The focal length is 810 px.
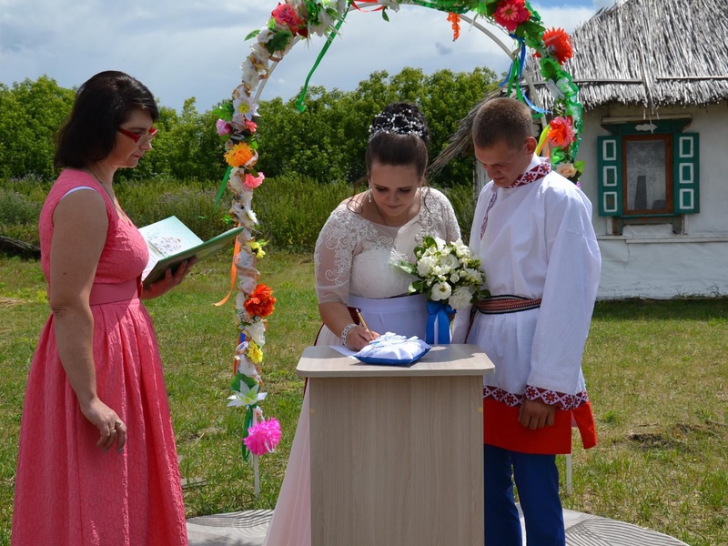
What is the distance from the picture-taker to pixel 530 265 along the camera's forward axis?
302 centimetres

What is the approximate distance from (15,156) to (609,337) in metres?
41.7

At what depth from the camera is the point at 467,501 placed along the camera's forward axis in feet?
8.87

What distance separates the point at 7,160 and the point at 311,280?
35.3 meters

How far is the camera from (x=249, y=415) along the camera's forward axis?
4583 millimetres

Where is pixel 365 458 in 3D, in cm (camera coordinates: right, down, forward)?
(0, 62, 271)

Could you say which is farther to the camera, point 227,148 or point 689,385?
point 689,385

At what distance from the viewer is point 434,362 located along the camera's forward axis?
2.70 m

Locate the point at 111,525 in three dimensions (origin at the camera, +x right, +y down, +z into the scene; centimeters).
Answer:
(-84, 84, 270)

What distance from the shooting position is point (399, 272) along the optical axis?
3336mm

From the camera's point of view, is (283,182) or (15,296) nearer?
(15,296)

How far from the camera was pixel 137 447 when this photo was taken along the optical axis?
282cm

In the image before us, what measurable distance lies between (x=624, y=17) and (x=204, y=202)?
1070cm

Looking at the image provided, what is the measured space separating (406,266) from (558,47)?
75.4 inches

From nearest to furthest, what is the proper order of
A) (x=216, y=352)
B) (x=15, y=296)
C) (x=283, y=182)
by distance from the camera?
(x=216, y=352) → (x=15, y=296) → (x=283, y=182)

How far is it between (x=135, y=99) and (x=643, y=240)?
10.3m

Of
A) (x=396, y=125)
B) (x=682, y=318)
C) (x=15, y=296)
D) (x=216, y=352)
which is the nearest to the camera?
(x=396, y=125)

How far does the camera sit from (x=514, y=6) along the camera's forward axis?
4.17m

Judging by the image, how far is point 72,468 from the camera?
2.65 metres

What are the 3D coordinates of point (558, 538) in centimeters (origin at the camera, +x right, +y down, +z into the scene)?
(73, 100, 303)

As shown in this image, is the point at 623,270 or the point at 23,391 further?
the point at 623,270

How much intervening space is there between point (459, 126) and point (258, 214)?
22.4 ft

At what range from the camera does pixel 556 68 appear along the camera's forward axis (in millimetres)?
4383
